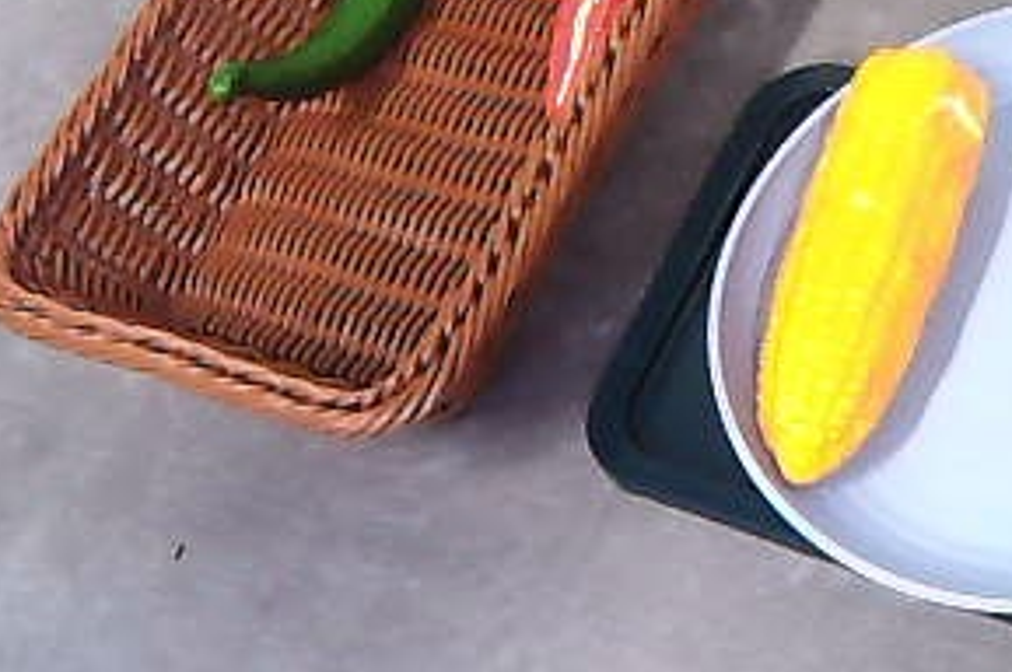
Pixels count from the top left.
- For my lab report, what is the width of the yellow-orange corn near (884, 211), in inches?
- Approximately 1.7in.
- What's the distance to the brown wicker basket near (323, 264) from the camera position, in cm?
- 54.3cm, roughly.
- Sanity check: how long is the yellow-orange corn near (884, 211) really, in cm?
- Probably 13.1cm.
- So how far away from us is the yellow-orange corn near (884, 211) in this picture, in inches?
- I'd estimate 17.3in.
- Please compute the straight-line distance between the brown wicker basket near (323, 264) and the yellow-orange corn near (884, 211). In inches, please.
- My estimate is 8.2in.
